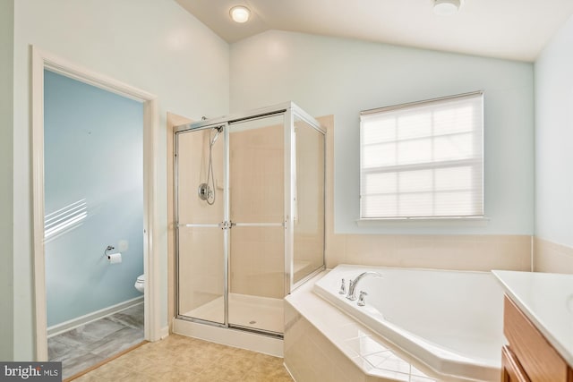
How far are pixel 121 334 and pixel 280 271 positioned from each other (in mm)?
1527

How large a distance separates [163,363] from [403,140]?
2494 mm

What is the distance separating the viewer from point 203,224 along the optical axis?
2633mm

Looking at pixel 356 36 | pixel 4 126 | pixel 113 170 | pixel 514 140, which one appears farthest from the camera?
pixel 113 170

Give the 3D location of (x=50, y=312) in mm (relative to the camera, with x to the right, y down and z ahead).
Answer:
(-2084, 1076, 2641)

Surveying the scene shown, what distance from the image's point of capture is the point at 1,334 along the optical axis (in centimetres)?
155

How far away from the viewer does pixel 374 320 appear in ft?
4.81

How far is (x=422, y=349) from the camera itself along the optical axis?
3.89 ft

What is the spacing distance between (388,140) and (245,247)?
1.54 meters

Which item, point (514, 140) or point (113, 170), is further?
point (113, 170)

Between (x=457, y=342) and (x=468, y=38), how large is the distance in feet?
6.70

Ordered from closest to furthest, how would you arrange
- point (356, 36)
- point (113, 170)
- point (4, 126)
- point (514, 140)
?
point (4, 126)
point (514, 140)
point (356, 36)
point (113, 170)

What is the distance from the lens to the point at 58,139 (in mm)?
2754

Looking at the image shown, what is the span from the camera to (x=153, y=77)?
8.11ft

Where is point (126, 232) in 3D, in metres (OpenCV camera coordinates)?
(-1.78, 0.46, 3.34)

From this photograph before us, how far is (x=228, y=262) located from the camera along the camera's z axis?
2539 mm

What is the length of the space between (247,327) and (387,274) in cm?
117

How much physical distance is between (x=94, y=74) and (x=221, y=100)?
146 centimetres

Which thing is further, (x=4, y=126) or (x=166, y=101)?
(x=166, y=101)

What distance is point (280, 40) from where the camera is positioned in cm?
311

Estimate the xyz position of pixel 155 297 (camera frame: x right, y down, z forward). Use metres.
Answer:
(-1.07, 0.87, 2.43)

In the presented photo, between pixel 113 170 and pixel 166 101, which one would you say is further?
pixel 113 170

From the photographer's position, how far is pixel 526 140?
219 centimetres
